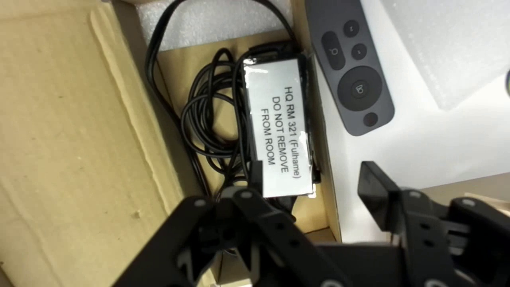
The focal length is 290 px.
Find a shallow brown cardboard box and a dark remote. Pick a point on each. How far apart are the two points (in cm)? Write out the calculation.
Shallow brown cardboard box: at (96, 180), depth ≈ 20.2 cm
Dark remote: at (342, 42), depth ≈ 23.7 cm
Gap across the image ≈ 21.0 cm
Depth gap = 23.7 − 20.2 = 3.5 cm
Total distance = √(gap across the image² + depth gap²) = √(21.0² + 3.5²) = 21.3 cm
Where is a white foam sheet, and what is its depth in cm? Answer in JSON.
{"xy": [208, 21], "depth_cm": 22.7}
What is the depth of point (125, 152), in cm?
20.8
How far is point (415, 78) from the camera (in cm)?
25.3
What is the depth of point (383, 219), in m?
0.135
